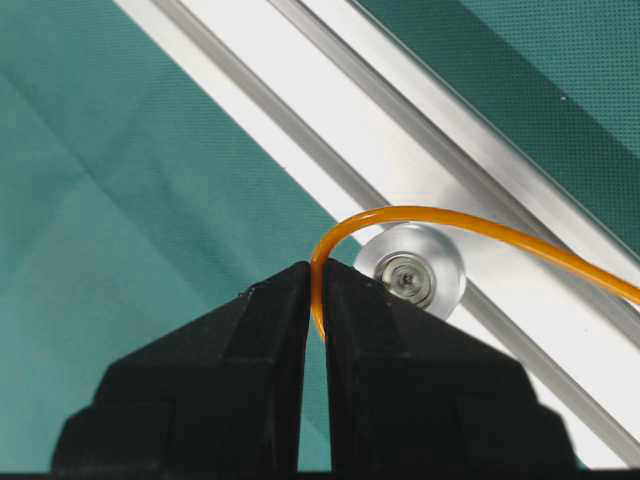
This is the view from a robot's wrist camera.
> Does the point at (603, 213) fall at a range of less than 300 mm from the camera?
Yes.
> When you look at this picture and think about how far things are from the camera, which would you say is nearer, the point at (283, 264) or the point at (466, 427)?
The point at (466, 427) is nearer.
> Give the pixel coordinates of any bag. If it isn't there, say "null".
null
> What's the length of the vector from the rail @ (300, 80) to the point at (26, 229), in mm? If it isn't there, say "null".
~181 mm
